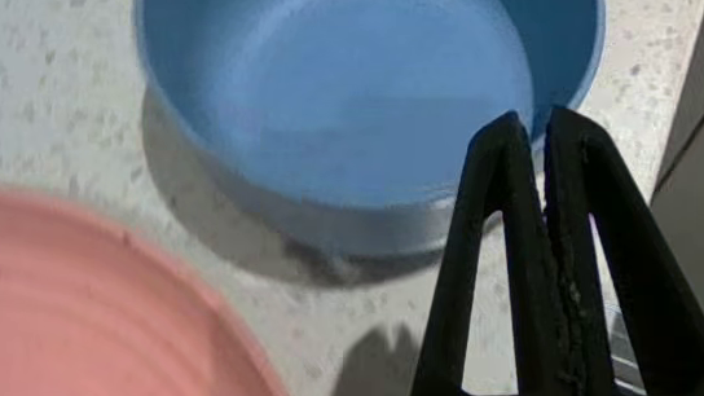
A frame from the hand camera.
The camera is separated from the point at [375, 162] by 24.3 centimetres.
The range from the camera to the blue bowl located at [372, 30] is 26.2 centimetres.
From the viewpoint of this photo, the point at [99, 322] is 22.5 centimetres away.
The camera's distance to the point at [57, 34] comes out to 28.2 centimetres.
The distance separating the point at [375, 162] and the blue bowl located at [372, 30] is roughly 4.6 centimetres.
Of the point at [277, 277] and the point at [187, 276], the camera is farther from the point at [277, 277].
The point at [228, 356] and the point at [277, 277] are 4.0 centimetres apart.
